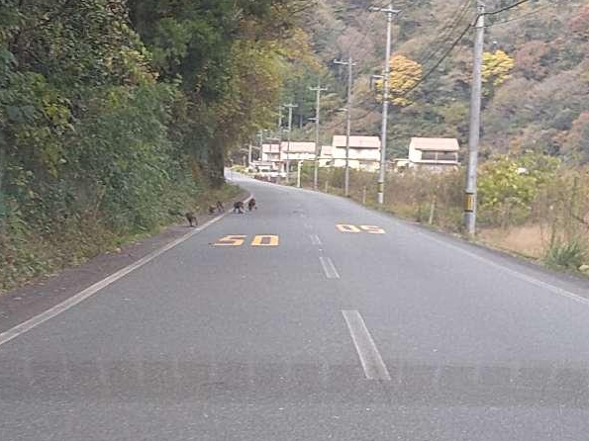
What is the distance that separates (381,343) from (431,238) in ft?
55.1

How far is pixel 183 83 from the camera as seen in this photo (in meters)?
27.2

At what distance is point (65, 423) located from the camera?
5.94 meters

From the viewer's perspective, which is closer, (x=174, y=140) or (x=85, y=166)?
(x=85, y=166)

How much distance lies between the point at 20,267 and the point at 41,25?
4182 mm

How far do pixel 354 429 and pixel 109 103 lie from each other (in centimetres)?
1365

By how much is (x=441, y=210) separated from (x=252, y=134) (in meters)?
18.6

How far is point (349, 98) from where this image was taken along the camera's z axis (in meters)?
61.0

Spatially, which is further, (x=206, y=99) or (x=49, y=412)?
(x=206, y=99)

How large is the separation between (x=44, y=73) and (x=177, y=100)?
1230 centimetres

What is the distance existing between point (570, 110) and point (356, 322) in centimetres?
3470

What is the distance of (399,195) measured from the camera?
53492 mm

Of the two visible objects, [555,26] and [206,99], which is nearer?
[206,99]

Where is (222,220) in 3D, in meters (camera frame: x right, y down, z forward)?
(-2.58, 0.02, 30.31)

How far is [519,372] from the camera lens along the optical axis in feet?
25.5

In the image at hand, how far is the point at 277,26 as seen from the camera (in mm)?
27880

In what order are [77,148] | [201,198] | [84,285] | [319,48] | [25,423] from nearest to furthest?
1. [25,423]
2. [84,285]
3. [77,148]
4. [201,198]
5. [319,48]

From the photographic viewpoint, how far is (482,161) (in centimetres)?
4740

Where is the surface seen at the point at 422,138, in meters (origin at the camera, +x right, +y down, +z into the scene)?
(9.84, -6.29, 65.38)

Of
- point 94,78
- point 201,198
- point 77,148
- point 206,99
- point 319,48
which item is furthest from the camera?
point 319,48

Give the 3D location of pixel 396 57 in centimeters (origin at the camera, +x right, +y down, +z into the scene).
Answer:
(686, -1095, 5706)

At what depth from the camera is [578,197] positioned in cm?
2209

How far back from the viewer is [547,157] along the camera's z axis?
39344 millimetres
